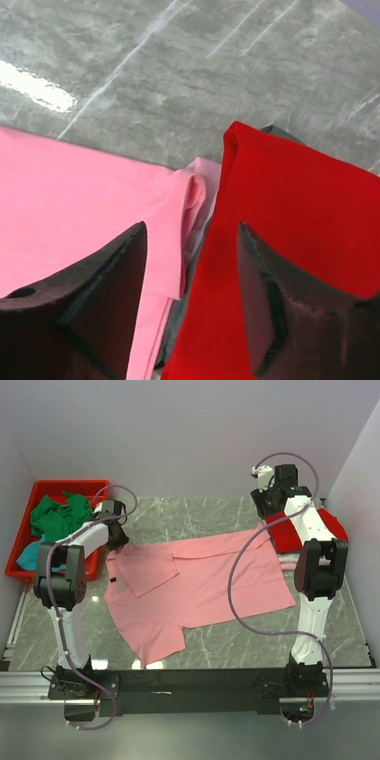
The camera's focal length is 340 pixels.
Projected onto the approach axis, the distance from the fingertips to the red t-shirt at (308,217) comes to 4.5 centimetres.
Measured sideways from the fingers, the position of the red t-shirt at (308,217) is 7.3 centimetres right.
